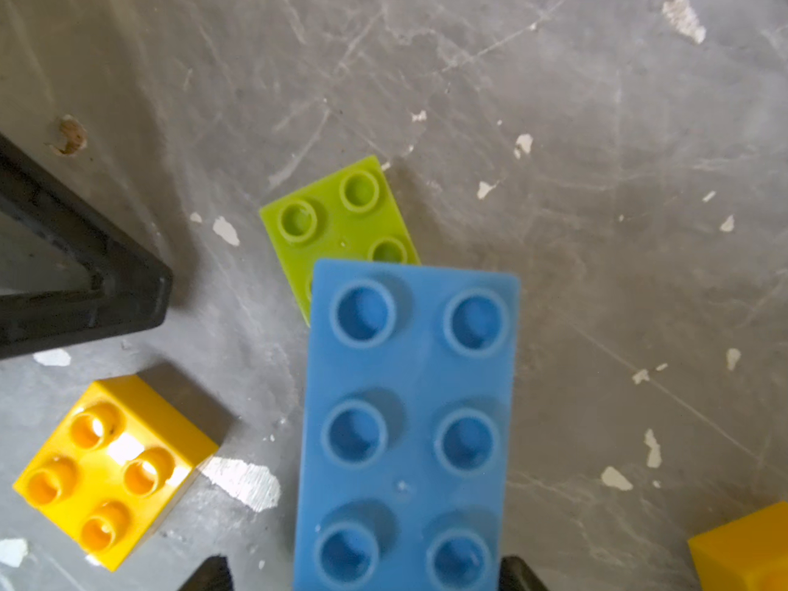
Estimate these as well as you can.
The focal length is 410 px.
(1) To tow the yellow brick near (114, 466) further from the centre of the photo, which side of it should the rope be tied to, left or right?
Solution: left
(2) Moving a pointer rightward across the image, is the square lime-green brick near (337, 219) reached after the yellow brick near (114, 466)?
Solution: yes
